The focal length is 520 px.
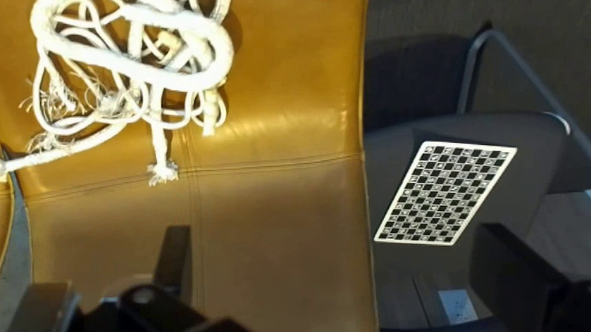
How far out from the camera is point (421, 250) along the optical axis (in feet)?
4.026

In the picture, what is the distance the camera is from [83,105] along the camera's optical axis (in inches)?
22.28

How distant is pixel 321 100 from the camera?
0.588 meters

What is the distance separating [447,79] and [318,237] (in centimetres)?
104.6

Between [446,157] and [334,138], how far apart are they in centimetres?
49.2

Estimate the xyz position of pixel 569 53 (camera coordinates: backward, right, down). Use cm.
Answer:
(-147.3, 72.2, -29.8)

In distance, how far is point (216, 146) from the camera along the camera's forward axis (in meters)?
0.607

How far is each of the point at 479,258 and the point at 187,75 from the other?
1.409ft

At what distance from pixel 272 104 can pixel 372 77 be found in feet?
2.981

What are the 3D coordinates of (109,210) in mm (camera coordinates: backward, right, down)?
(-600, -223, 54)

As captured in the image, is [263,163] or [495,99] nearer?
[263,163]

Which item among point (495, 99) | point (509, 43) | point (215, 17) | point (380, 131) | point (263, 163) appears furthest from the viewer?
point (495, 99)

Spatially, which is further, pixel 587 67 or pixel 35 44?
pixel 587 67

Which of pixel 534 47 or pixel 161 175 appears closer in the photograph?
pixel 161 175

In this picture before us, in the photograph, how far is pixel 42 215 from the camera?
1.978 feet

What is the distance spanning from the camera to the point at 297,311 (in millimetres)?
528

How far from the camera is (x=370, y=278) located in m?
0.543

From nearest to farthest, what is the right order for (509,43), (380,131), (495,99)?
1. (380,131)
2. (509,43)
3. (495,99)

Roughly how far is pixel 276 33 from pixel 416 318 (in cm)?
95.7

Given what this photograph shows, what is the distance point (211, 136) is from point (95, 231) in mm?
178

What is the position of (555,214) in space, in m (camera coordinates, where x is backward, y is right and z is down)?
(-1.606, 0.760, 0.145)

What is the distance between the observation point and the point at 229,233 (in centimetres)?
57.6

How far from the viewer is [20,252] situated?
601 mm
